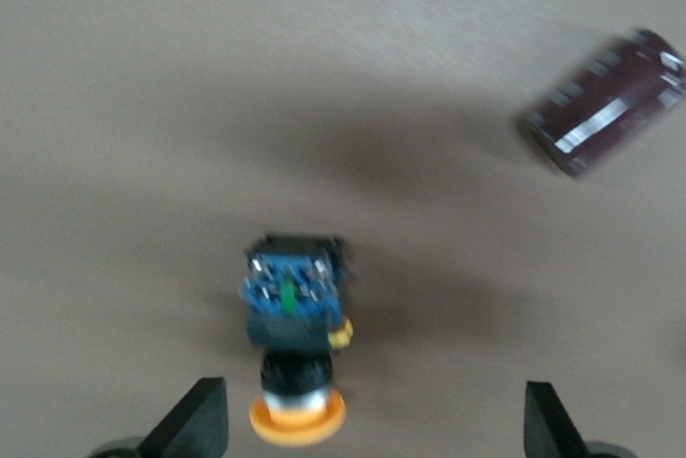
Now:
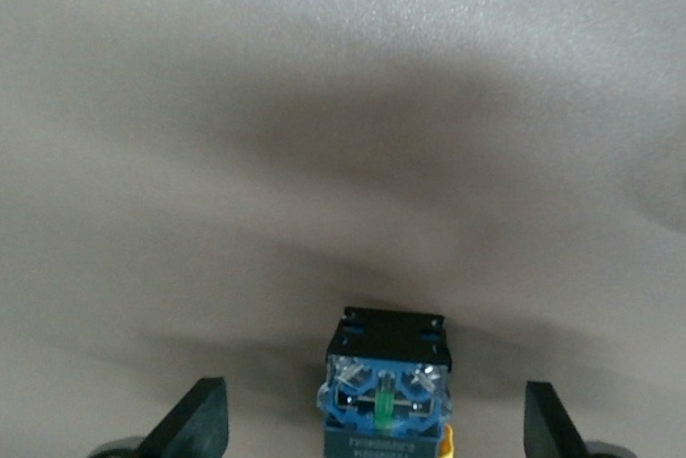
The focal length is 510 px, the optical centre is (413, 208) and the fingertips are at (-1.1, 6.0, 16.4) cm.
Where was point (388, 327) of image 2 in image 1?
[295, 242]
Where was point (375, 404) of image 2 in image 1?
[282, 295]
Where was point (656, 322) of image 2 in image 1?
[499, 234]
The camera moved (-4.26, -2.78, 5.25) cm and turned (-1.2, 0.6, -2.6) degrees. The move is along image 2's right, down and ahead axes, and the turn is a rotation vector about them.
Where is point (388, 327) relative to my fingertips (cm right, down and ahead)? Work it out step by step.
Same point in image 1: (295, 242)
Lens distortion: small
Without the rotation = (295, 242) rotated by (1.2, -0.6, 2.6) degrees = (288, 226)
Disparity in y = 226 - 327 = -101 px
Pixels from centre = 226 - 208 = 18 px
Depth = (focal length * move down - pixels from centre * move ahead) / disparity = (510 * (-2.78) - 18 * 5.25) / (-101) = (-1417.8 - 94.5) / (-101) = -1512.3 / (-101) = 15.0 cm
Right of the camera = (x - centre x) * depth / focal length = (388 - 413) * 15.0 / 510 = -0.7 cm
Down from the camera = (y - centre y) * depth / focal length = (327 - 208) * 15.0 / 510 = 3.5 cm
From the fingertips = (right, down, depth) - fingertips = (-0.7, 3.5, 15.0) - (-1.1, 6.0, 16.4) = (0.4, -2.5, -1.4) cm
Between the fingers? no
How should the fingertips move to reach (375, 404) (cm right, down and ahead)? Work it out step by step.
Same point in image 1: (282, 295)
Lens distortion: small
Without the rotation = (282, 295) rotated by (1.2, -0.6, 2.6) degrees = (273, 278)
Disparity in y = 278 - 404 = -126 px
Pixels from centre = 278 - 208 = 70 px
Depth = (focal length * move down - pixels from centre * move ahead) / disparity = (510 * (-2.78) - 70 * 5.25) / (-126) = (-1417.8 - 367.5) / (-126) = -1785.3 / (-126) = 14.2 cm
Right of the camera = (x - centre x) * depth / focal length = (375 - 413) * 14.2 / 510 = -1.1 cm
Down from the camera = (y - centre y) * depth / focal length = (404 - 208) * 14.2 / 510 = 5.5 cm
From the fingertips = (right, down, depth) - fingertips = (-1.1, 5.5, 14.2) - (-1.1, 6.0, 16.4) = (0.0, -0.5, -2.2) cm
Between the fingers? yes
